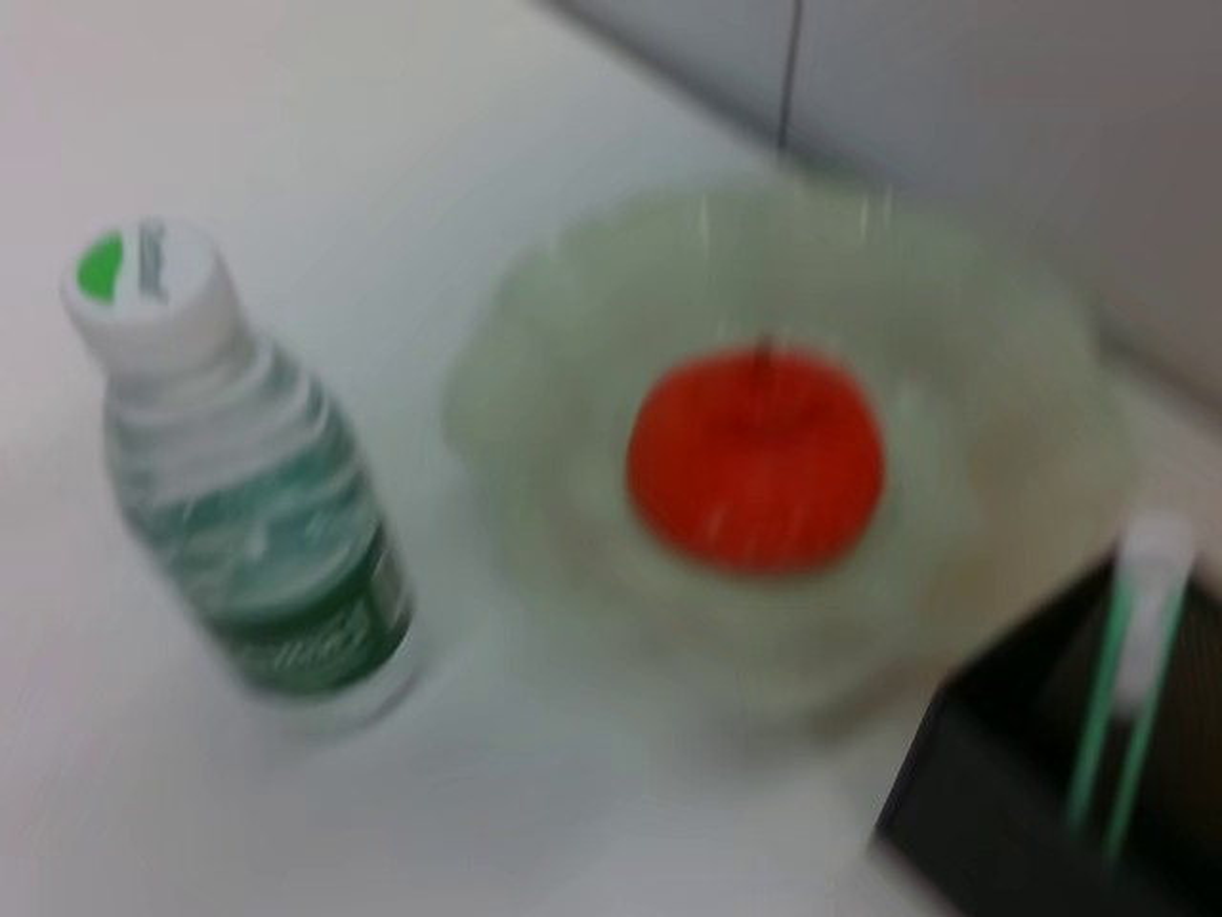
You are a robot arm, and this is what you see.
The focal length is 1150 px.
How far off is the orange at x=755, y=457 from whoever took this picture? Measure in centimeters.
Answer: 35.7 centimeters.
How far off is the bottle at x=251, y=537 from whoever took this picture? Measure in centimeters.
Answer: 27.5 centimeters.
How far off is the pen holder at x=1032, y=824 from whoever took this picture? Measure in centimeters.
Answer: 24.8 centimeters.
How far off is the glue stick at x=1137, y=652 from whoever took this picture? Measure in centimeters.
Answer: 26.2 centimeters.
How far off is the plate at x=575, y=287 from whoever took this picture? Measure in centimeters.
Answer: 41.7 centimeters.
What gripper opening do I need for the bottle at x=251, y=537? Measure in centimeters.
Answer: 5.6 centimeters.
